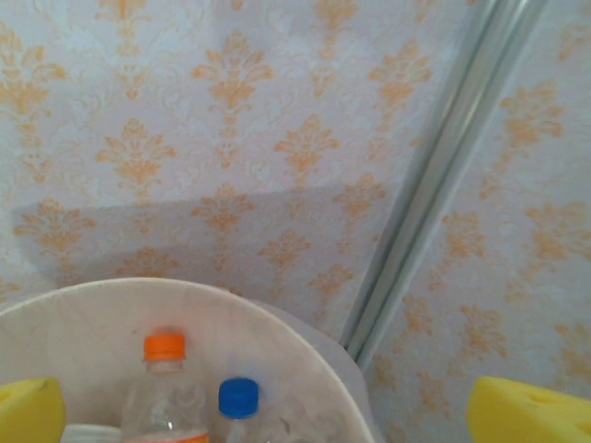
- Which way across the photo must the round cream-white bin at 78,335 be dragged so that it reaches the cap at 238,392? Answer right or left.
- Right
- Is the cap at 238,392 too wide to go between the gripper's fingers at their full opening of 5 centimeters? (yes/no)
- No
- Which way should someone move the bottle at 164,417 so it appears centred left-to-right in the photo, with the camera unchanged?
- Right
